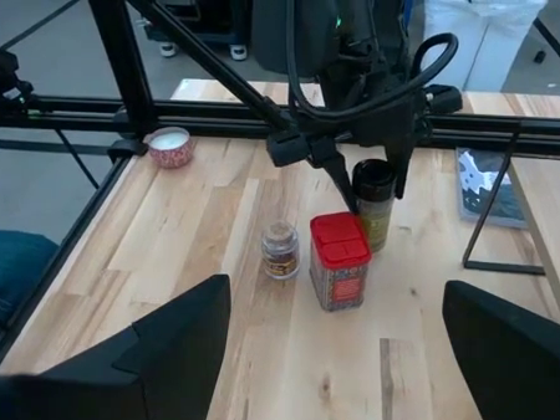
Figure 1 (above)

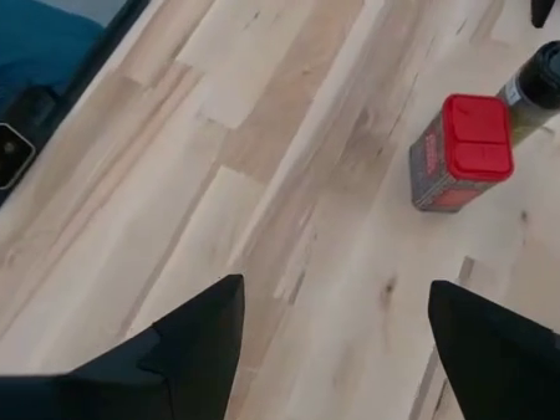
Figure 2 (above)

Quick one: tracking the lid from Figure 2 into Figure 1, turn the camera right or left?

Left

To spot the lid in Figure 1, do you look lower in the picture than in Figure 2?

Yes

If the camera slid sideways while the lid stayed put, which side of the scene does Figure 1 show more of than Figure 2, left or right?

Right

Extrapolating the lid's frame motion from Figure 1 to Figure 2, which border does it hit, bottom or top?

Top

